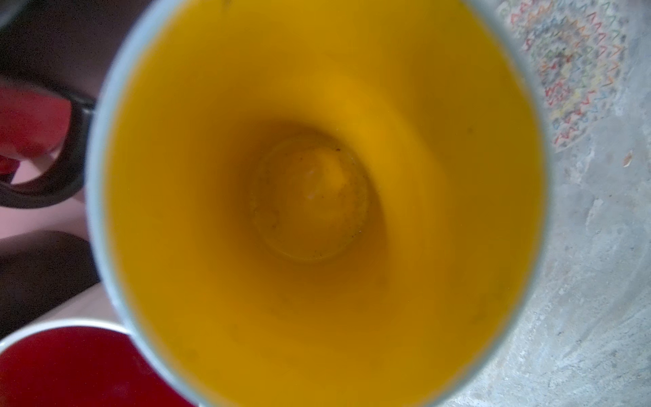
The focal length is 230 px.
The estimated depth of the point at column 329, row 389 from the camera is 5 centimeters.
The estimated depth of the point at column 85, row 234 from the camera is 15 centimeters.
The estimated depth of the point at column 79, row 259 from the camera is 14 centimeters.
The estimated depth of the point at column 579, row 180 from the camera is 18 centimeters.
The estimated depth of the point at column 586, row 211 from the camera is 18 centimeters.
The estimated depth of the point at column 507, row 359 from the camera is 20 centimeters.
